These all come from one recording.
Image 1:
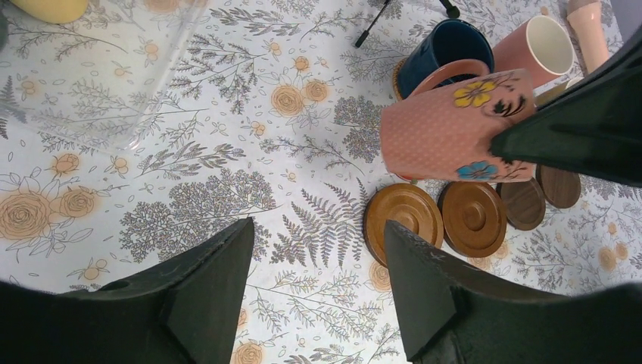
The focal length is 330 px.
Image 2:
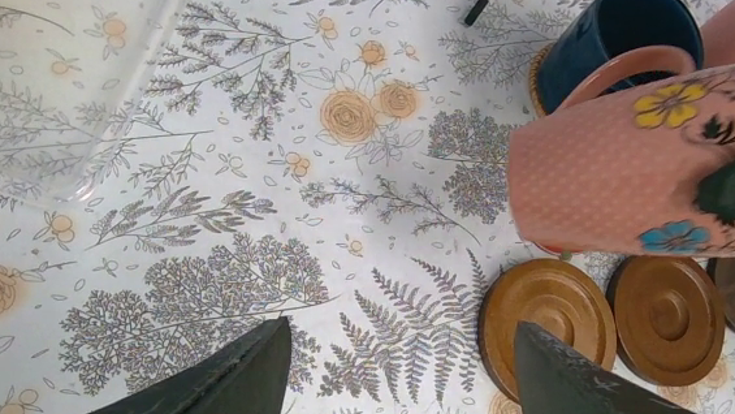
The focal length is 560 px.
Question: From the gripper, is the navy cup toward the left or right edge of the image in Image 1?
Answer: Right.

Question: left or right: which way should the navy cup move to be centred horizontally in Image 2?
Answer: Left.

